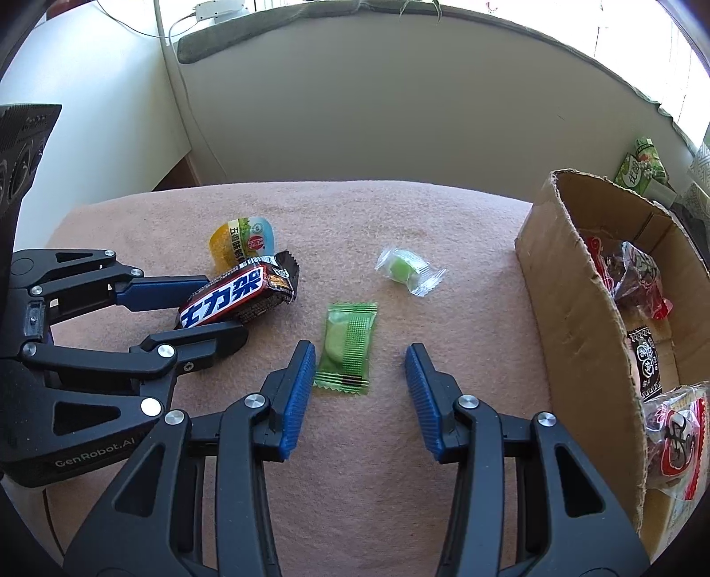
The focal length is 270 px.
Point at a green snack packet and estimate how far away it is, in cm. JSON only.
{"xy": [344, 367], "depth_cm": 12.0}
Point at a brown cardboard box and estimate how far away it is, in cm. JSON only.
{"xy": [580, 323], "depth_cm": 8.0}
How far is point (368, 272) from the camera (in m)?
0.154
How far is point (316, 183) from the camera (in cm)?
21.4
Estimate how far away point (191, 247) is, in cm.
17.3
